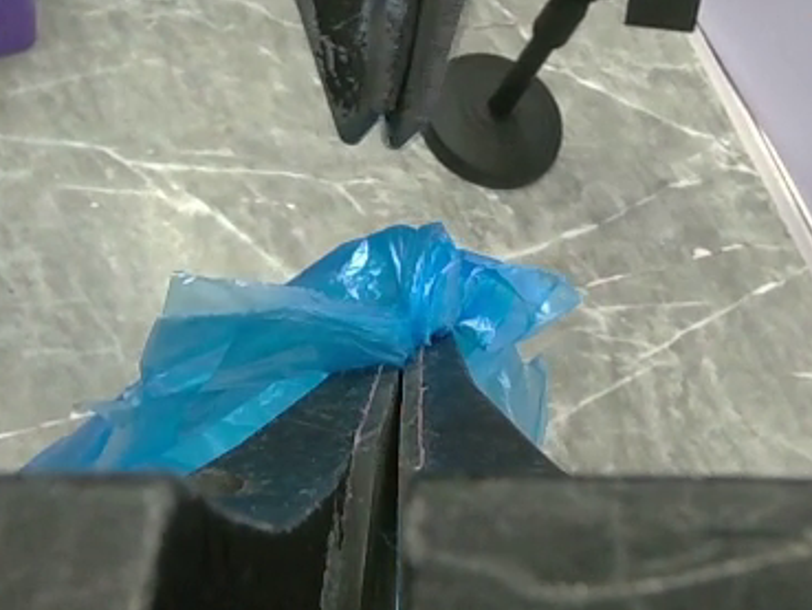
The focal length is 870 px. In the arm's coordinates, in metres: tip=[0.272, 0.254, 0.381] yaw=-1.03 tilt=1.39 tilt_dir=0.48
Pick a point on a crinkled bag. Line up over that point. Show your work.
Crinkled bag: at (372, 313)
Spot straight below the gripper: (222, 574)
Offset right in the image ~ -0.009 m (as if seen from straight overhead; perspective puts the point's pixel right of the landing spot)
Offset up in the image ~ -0.002 m
Image right, in the arm's axes = (cos(yaw), sin(yaw)) = (cos(-1.03), sin(-1.03)) = (0.515, -0.857)
Image up, in the arm's axes = (-sin(yaw), cos(yaw)) = (0.857, 0.515)
Move = offset right * image right + offset up * image up = -0.009 * (0.515, -0.857) + (-0.002) * (0.857, 0.515) = (-0.006, 0.007) m
Goal = tip + move = (0.272, 0.254) + (-0.006, 0.007) = (0.266, 0.261) m
Length of the move = sqrt((-0.006)**2 + 0.007**2) = 0.009 m
Lined up to begin with (within 0.02 m)? 0.009 < 0.02, so yes
